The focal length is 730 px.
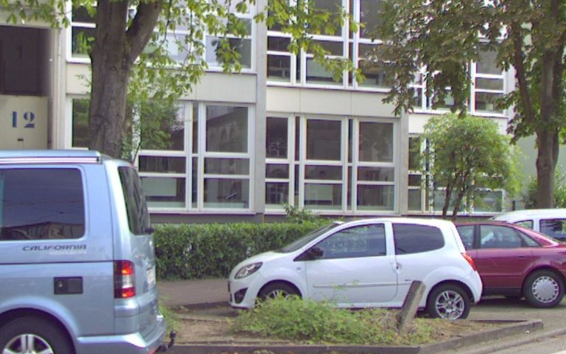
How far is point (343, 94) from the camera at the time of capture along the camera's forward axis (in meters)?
23.0

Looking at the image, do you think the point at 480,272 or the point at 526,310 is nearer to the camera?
the point at 480,272

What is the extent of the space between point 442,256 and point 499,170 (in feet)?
55.8

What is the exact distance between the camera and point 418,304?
10593 mm

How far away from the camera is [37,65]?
985 inches

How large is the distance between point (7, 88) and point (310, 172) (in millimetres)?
11297

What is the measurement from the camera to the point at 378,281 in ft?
34.4

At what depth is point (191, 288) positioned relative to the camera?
13.1 meters

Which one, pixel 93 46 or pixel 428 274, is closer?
pixel 93 46

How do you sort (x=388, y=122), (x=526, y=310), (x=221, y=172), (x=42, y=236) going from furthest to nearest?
(x=388, y=122) → (x=221, y=172) → (x=526, y=310) → (x=42, y=236)

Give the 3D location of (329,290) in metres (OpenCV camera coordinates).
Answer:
(0.62, 1.53, 10.41)

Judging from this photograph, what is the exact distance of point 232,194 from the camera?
20.5 metres

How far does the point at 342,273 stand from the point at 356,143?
1311 cm

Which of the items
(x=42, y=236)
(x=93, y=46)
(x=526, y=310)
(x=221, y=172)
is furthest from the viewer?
(x=221, y=172)

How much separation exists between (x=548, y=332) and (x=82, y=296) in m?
6.61

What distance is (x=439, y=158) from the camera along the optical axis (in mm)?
27331

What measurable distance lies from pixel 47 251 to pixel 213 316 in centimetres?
427

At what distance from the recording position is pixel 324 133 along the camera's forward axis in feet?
91.1

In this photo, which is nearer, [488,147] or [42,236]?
[42,236]

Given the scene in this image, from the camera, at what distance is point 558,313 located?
11525 mm

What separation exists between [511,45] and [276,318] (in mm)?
11140

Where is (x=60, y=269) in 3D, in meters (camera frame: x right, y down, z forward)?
(-1.72, 0.69, 5.47)

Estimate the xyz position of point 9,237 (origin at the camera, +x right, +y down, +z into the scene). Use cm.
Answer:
(-212, 45, 544)
